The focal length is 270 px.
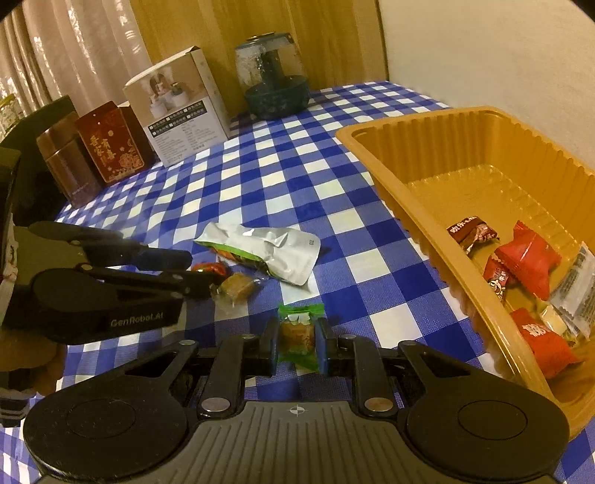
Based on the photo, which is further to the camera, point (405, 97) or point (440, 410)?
point (405, 97)

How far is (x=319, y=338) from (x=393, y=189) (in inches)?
3.90

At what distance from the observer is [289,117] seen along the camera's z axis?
46.1 cm

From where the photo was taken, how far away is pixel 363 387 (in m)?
0.064

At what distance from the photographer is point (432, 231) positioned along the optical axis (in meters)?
0.129

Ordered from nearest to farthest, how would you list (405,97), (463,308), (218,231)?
(463,308), (218,231), (405,97)

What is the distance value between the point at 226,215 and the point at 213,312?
124mm

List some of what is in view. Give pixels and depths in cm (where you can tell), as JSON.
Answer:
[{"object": "orange plastic tray", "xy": [372, 149]}, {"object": "dark brown wrapped sweet", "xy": [470, 233], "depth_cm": 18.0}, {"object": "counter", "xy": [260, 179], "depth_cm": 33.0}, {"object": "green-wrapped snack", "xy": [299, 337], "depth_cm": 13.7}, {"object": "clear wrapper", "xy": [575, 287]}, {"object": "brown tin", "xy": [65, 164]}]

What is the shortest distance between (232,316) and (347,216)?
13.3 cm

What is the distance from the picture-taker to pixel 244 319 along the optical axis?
198mm

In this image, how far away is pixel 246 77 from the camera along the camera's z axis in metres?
0.404

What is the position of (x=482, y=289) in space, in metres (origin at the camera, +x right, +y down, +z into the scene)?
(0.080, 0.014, 0.100)

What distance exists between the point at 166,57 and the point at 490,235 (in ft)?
2.008

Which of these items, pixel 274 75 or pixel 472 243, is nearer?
pixel 472 243

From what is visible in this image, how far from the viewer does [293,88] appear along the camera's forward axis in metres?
0.426

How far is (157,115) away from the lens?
1.257 feet

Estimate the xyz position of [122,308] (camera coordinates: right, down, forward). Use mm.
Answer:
(-82, 24, 111)

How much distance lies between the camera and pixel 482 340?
13.9 cm
